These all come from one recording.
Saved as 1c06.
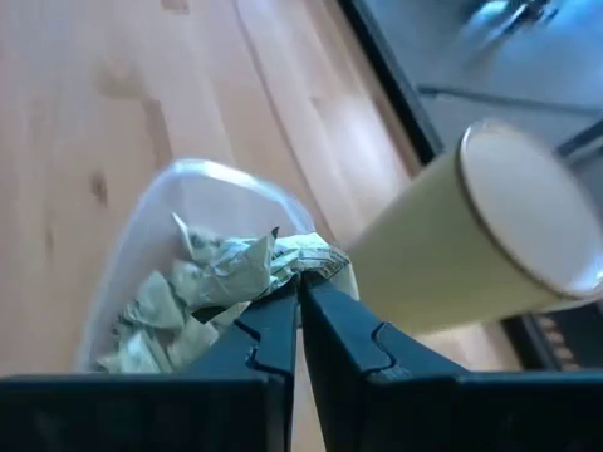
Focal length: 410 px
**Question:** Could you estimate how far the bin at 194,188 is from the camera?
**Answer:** approximately 22.1 cm

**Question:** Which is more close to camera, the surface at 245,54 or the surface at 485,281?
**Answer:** the surface at 485,281

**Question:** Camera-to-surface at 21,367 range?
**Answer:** approximately 16.9 cm

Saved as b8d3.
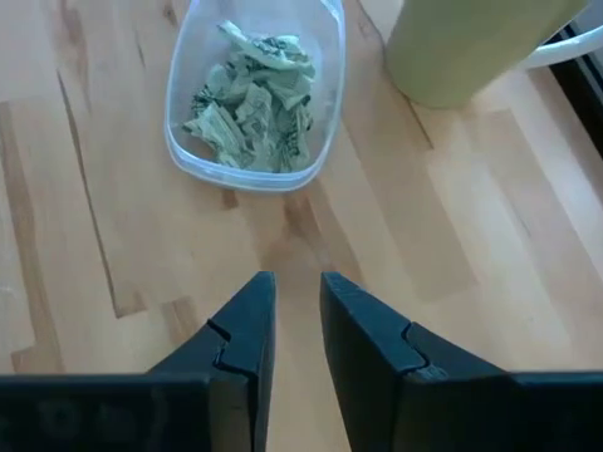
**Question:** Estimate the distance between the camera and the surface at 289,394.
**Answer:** approximately 23.0 cm

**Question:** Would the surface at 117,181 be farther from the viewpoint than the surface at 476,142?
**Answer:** no

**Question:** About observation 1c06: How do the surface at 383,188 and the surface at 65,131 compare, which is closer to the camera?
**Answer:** the surface at 65,131

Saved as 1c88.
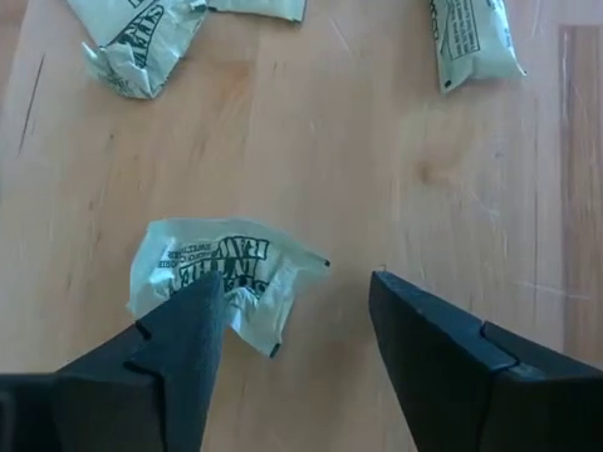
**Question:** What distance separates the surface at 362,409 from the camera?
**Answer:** approximately 10.7 cm

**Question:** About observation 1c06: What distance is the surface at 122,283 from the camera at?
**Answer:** approximately 20.4 cm

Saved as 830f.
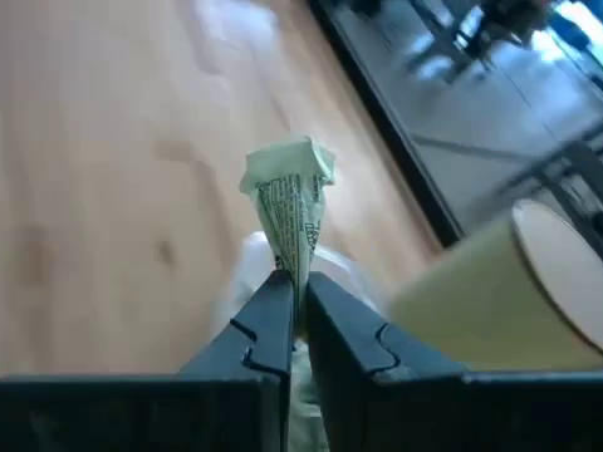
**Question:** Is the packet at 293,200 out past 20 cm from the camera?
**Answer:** no

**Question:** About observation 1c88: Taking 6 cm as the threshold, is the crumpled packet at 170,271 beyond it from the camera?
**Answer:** yes

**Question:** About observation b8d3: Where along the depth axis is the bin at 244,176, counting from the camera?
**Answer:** approximately 21.3 cm

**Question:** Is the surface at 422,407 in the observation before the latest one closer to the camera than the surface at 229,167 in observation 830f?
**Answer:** yes

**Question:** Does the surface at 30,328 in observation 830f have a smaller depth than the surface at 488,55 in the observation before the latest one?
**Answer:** no

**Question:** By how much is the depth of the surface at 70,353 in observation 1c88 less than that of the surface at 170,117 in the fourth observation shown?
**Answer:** 17.0 cm

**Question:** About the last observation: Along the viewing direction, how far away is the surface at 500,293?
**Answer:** approximately 22.6 cm

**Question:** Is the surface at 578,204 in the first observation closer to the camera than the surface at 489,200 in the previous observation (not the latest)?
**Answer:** no

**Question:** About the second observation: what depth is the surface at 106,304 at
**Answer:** approximately 22.3 cm

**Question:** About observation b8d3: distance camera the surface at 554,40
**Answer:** approximately 33.1 cm

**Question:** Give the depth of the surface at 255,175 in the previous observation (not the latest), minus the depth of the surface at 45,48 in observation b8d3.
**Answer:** -13.8 cm

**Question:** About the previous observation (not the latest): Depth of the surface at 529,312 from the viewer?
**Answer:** approximately 10.8 cm

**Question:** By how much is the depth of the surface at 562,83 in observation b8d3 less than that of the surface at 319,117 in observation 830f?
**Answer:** 6.9 cm

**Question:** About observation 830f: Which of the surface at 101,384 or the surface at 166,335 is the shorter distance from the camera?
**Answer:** the surface at 101,384

